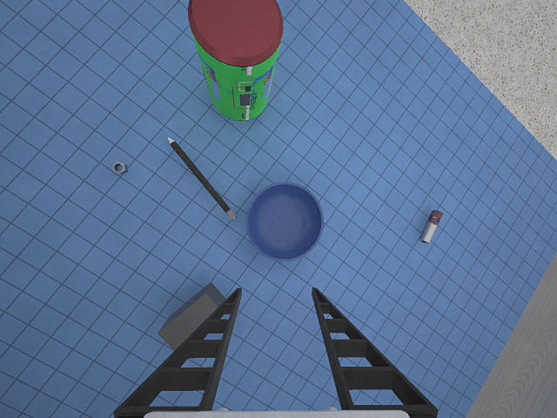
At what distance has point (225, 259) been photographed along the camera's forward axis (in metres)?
0.262

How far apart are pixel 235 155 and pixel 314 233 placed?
0.144 metres

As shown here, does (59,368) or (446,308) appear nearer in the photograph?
(59,368)

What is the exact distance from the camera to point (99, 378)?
0.238m

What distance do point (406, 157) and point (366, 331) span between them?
0.865 ft

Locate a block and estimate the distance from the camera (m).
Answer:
[191,315], 0.221 m

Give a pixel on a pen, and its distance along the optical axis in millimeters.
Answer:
[202, 178], 250 millimeters

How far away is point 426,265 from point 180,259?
353 mm

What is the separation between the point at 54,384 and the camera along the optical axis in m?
0.230

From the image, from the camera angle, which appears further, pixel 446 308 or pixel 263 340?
pixel 446 308

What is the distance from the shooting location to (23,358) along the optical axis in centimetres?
22.5

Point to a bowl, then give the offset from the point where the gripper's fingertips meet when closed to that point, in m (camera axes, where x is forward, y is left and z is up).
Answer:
(285, 221), offset (0.123, -0.010, 0.043)

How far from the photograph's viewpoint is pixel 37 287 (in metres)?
0.228

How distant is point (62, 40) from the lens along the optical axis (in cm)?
23.2

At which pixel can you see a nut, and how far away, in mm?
[117, 165], 238 mm

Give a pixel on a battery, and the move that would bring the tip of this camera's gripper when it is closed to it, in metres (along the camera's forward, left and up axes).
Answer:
(431, 226), offset (0.152, -0.225, 0.033)

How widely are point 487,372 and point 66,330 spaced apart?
604mm

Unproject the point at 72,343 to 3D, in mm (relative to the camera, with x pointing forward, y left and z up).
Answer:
(233, 235, -154)

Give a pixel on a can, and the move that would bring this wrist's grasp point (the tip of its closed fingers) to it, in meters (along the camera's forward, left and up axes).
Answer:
[237,51], offset (0.009, 0.031, 0.181)

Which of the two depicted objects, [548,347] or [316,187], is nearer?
[316,187]

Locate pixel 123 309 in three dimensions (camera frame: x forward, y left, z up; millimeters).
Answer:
(242, 184, -119)

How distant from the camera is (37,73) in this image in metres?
0.228

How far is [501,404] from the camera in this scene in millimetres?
356
